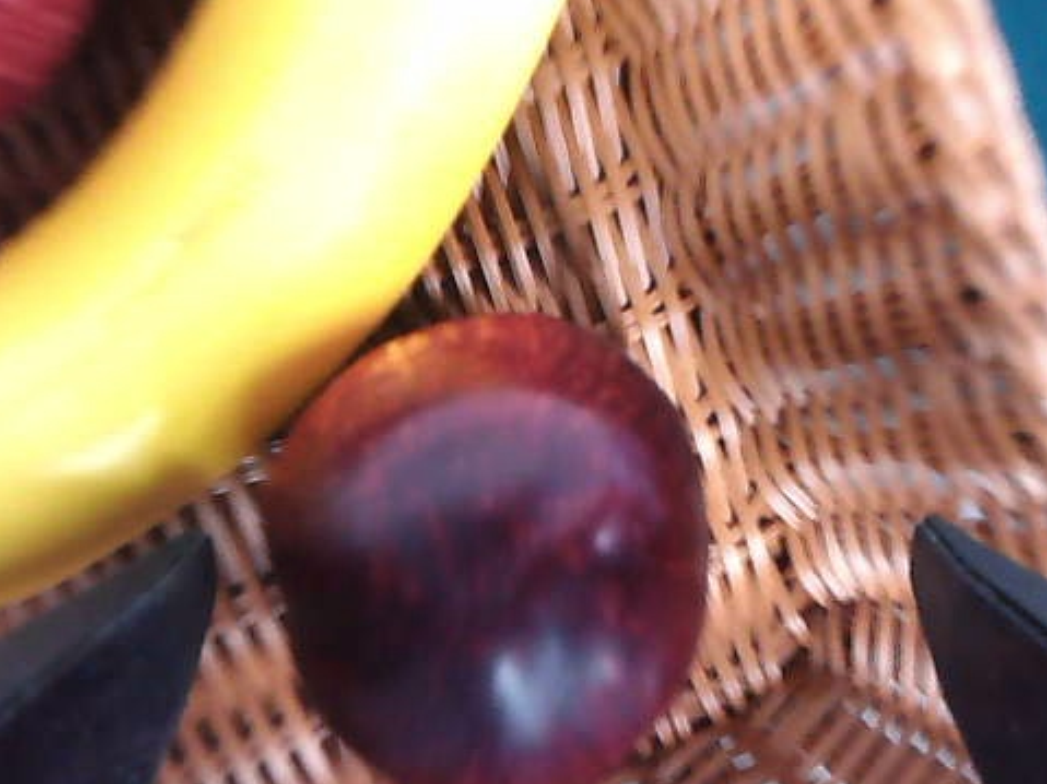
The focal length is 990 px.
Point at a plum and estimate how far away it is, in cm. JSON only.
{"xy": [488, 553], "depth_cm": 11.1}
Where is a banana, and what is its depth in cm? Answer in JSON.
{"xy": [248, 226], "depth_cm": 12.0}
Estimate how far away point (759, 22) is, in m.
0.145
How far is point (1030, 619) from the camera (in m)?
0.095
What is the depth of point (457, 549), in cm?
11.0
